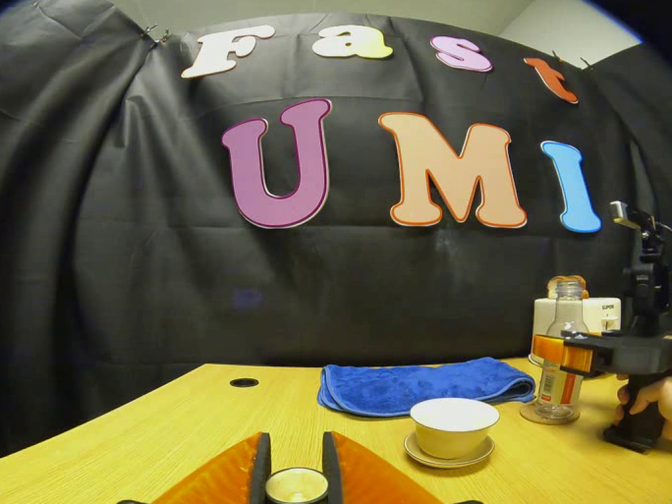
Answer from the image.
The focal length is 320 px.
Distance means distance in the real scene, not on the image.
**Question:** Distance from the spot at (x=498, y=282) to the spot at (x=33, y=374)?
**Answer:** 39.0 in

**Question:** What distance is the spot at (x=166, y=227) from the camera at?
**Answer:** 25.4 in

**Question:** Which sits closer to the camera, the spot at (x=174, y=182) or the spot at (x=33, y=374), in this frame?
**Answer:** the spot at (x=33, y=374)

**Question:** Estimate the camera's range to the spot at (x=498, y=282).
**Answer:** 24.9 in

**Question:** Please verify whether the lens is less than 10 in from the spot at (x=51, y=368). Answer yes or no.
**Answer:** no

